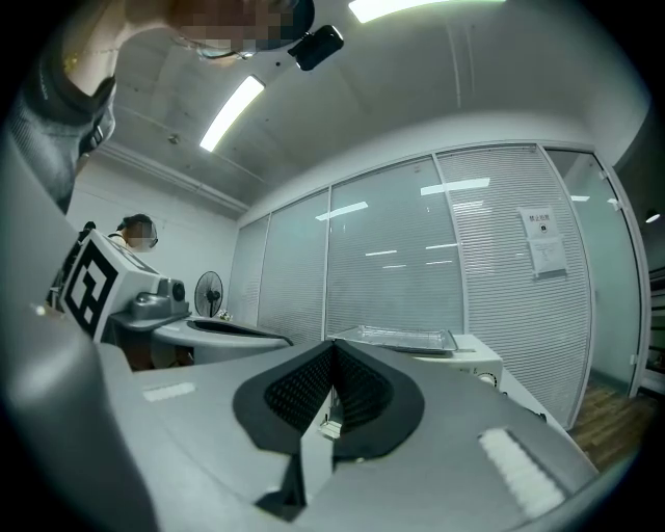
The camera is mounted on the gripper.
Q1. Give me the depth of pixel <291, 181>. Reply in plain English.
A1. Around 2.05 m.

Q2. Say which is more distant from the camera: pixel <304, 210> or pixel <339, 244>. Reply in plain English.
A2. Pixel <304, 210> is farther.

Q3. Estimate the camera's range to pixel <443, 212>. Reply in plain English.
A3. 0.98 m from the camera.

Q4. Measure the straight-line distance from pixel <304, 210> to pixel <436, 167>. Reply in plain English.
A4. Approximately 1.41 m.

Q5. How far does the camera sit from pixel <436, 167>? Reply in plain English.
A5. It's roughly 1.05 m from the lens.

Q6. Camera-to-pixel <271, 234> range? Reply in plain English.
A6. Depth: 2.04 m.

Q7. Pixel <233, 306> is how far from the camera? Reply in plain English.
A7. Somewhere near 2.32 m.

